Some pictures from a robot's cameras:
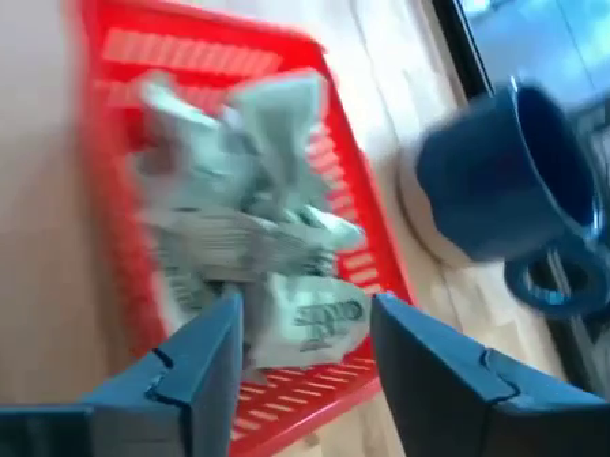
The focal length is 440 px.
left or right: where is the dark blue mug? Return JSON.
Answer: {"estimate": "right"}
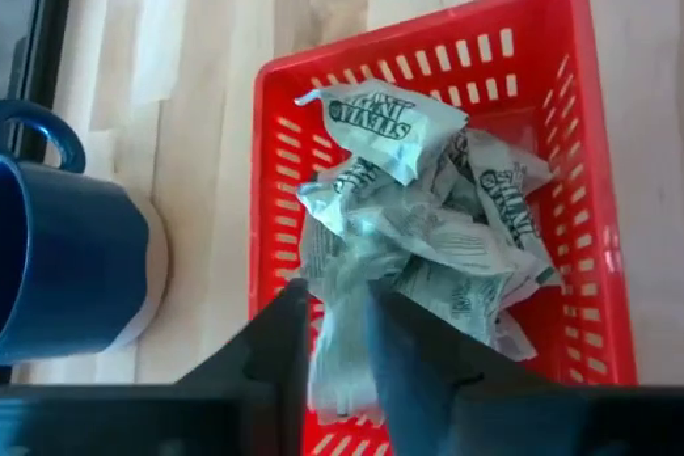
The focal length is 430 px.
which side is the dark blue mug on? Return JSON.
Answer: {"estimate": "left"}
